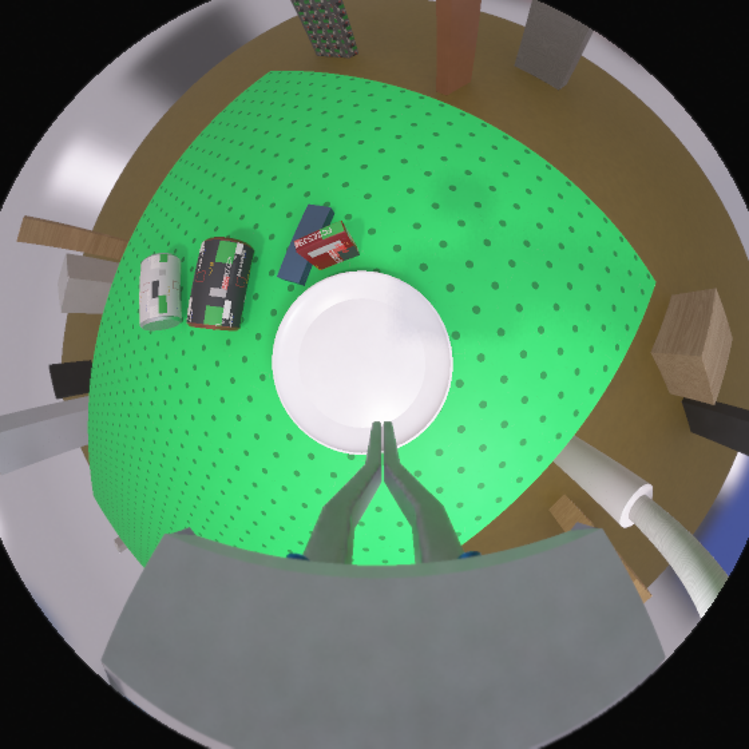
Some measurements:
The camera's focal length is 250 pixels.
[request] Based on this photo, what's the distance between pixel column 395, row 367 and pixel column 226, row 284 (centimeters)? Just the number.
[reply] 21.6
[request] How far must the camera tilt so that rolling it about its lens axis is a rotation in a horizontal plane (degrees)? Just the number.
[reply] 11
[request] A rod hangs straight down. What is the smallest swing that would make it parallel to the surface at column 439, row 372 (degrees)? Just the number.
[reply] 60
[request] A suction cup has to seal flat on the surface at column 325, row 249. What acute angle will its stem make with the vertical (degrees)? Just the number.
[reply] 90
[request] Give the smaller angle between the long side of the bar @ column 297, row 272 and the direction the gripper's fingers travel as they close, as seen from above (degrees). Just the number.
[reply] 68
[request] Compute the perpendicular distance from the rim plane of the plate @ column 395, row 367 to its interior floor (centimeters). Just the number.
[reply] 1.6
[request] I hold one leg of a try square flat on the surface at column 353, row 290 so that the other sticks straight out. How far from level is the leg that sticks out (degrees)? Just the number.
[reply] 66
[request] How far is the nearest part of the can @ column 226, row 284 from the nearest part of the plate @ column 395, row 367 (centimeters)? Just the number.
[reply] 5.4
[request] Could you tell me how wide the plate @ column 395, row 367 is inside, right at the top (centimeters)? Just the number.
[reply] 19.9
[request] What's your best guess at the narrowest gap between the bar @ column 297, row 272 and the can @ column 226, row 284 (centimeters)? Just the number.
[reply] 4.0
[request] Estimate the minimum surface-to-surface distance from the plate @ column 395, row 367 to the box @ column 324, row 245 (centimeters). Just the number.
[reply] 2.0
